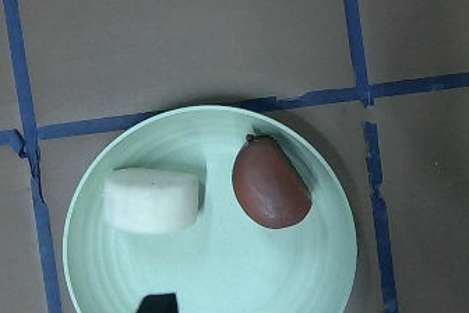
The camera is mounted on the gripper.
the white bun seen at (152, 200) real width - 0.044 m
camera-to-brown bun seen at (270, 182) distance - 0.437 m
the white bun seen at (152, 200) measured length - 0.065 m
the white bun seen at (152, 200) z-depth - 0.456 m
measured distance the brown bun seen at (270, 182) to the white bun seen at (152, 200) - 0.087 m
